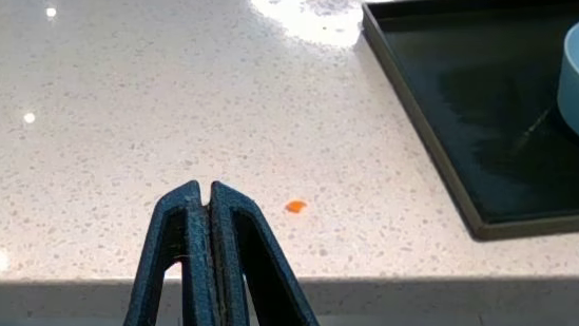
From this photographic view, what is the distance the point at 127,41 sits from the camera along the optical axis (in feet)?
1.872

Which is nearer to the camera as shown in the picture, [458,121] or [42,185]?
[42,185]

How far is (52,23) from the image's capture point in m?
0.582

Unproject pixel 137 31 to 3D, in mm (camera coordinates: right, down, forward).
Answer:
(-129, -112, 583)

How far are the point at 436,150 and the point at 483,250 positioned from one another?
0.256 ft

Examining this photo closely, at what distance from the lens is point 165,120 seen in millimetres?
499

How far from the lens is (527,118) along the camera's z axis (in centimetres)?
54.2

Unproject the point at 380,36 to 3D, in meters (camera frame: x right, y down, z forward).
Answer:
(0.066, -0.096, 0.572)

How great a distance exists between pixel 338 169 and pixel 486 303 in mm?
126

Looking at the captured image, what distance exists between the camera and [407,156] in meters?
0.500

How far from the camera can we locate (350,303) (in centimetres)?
42.1

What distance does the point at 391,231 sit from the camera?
1.461 ft

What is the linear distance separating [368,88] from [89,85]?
214 mm

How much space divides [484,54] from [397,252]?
23.2 centimetres

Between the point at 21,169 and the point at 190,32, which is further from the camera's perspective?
the point at 190,32

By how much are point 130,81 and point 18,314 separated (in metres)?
0.213

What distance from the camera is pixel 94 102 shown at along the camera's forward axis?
507mm

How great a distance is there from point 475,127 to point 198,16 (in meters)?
0.247

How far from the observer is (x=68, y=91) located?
1.688ft

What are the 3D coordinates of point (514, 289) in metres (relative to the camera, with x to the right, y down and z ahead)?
(0.131, 0.077, 0.437)

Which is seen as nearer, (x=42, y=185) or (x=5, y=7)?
(x=42, y=185)
